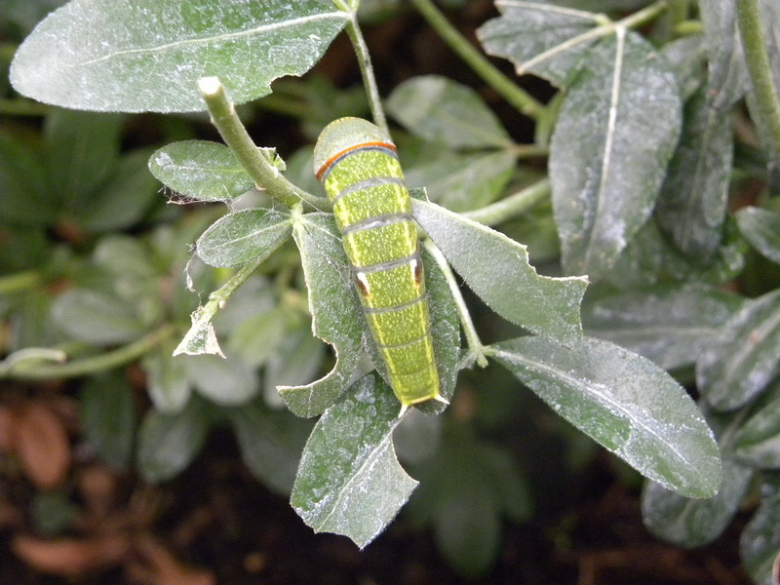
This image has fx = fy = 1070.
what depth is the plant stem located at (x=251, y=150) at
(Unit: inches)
5.3 inches.
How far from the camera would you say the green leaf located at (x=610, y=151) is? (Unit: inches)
6.8 inches.
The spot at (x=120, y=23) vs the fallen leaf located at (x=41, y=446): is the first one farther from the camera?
No.
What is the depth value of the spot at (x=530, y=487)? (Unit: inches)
11.4 inches.
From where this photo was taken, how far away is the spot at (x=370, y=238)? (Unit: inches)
5.6 inches.
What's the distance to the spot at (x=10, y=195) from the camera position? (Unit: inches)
9.9 inches.
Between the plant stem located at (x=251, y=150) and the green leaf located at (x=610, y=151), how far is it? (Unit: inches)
2.6 inches.
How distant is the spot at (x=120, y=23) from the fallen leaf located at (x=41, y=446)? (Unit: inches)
6.1 inches.
